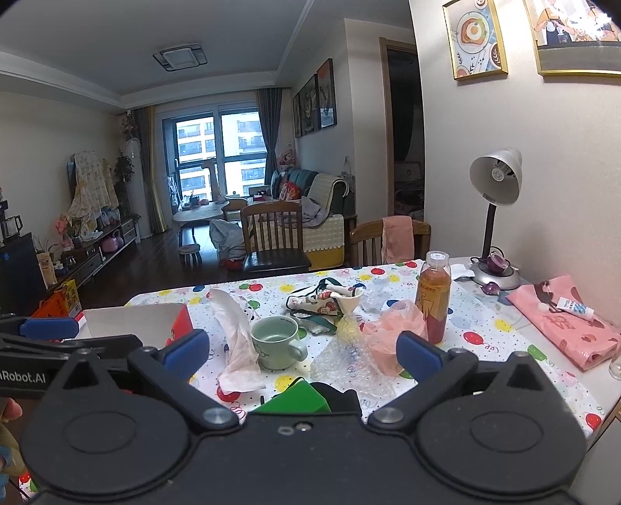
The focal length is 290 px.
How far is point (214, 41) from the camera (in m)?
2.45
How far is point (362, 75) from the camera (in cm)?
196.9
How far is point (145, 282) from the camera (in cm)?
275.3
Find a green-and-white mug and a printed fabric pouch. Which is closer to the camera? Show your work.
Green-and-white mug: pixel (276, 342), depth ≈ 46.4 cm
Printed fabric pouch: pixel (320, 307), depth ≈ 60.5 cm
Depths: 46.4 < 60.5
Closer: green-and-white mug
